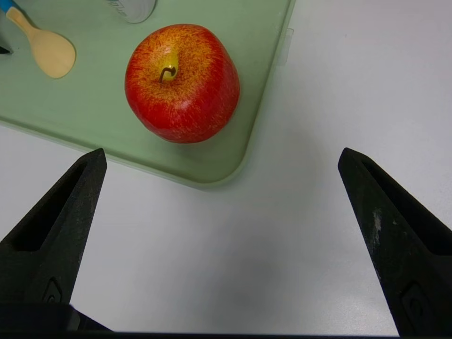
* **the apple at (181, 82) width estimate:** 7.1 centimeters
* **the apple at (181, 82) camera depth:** 18.7 centimeters
